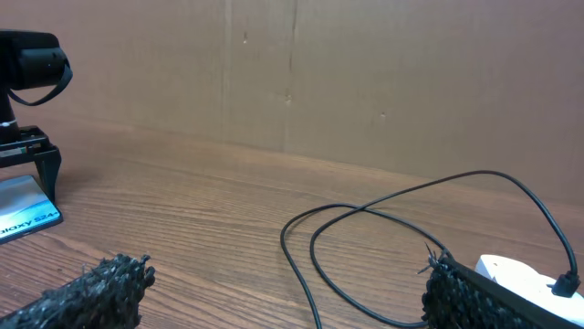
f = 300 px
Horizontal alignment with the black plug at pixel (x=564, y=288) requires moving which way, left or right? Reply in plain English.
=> Compared with the jaws, the black plug at pixel (x=564, y=288) is off to the right.
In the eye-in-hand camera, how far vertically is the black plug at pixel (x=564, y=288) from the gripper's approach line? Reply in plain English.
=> In the eye-in-hand camera, the up/down gap between the gripper's aim and the black plug at pixel (x=564, y=288) is 0.142m down.
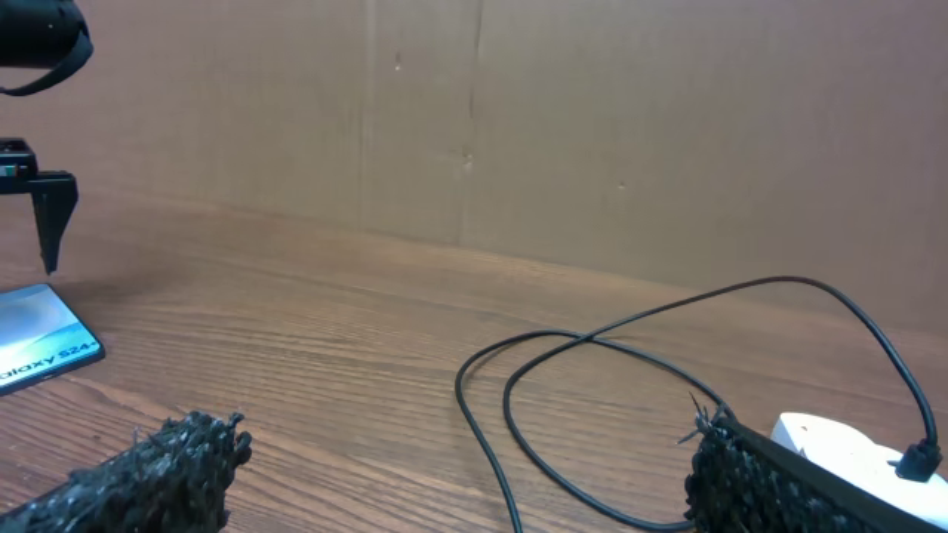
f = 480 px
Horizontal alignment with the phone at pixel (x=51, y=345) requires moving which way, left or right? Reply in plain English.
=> Compared with the jaws, the phone at pixel (x=51, y=345) is off to the left.
